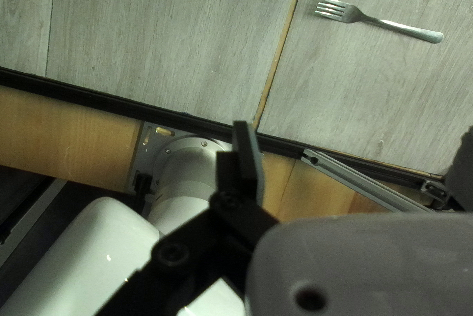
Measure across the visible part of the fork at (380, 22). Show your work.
Physical span ≈ 17.4 cm
Opposite edges: (317, 5), (442, 39)
Apparent span = √((442 − 317)² + (39 − 5)²) = 130 px
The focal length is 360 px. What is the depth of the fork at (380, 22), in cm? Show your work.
Distance from the camera = focal length × physical span ÷ apparent span = 360 × 17.4 ÷ 130 = 48.2 cm
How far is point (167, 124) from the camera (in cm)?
51.6
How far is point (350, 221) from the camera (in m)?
0.079
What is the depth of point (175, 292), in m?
0.089
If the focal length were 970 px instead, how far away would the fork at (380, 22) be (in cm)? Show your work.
Distance from the camera = focal length × physical span ÷ apparent span = 970 × 17.4 ÷ 130 = 129.8 cm
